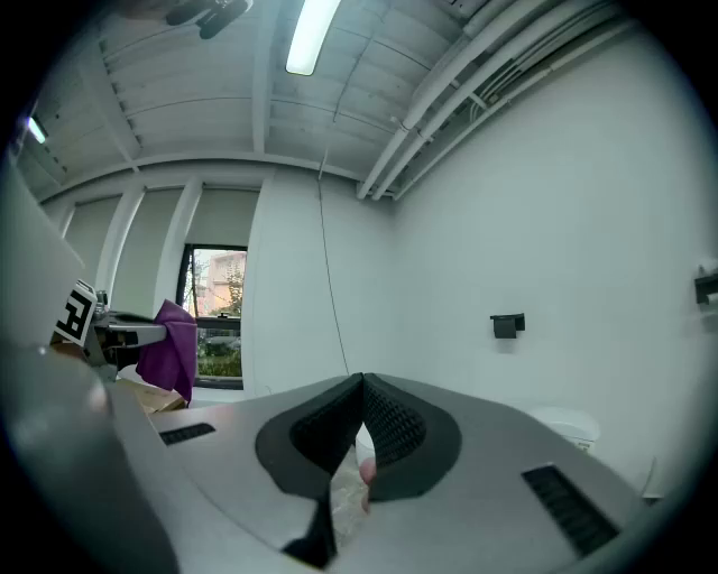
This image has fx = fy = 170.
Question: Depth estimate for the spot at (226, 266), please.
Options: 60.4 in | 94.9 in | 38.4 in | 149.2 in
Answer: 60.4 in

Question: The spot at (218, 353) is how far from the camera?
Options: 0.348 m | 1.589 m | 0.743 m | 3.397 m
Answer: 1.589 m

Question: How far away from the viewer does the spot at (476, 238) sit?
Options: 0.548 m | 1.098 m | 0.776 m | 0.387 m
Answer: 1.098 m

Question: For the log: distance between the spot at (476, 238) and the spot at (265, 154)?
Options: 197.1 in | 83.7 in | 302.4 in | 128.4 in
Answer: 83.7 in

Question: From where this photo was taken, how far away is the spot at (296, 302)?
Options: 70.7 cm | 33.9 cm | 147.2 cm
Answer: 147.2 cm

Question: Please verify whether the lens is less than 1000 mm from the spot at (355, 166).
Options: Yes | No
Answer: No

